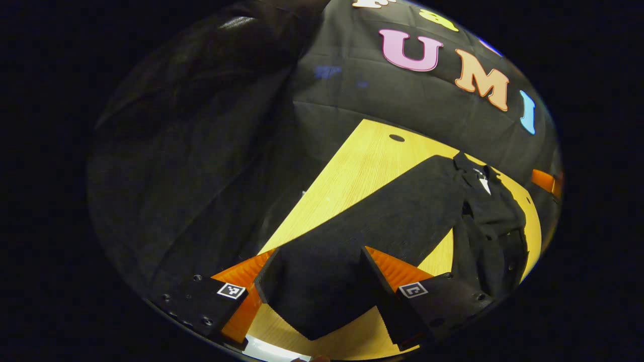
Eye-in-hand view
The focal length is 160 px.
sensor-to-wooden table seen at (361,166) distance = 12 in
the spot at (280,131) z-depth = 28 in
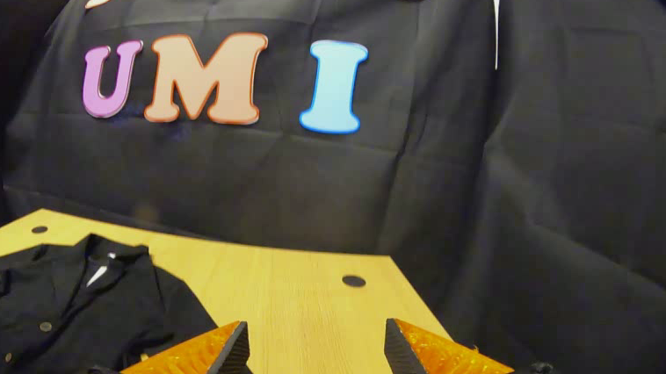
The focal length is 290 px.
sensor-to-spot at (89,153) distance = 29 in
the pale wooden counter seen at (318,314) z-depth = 18 in
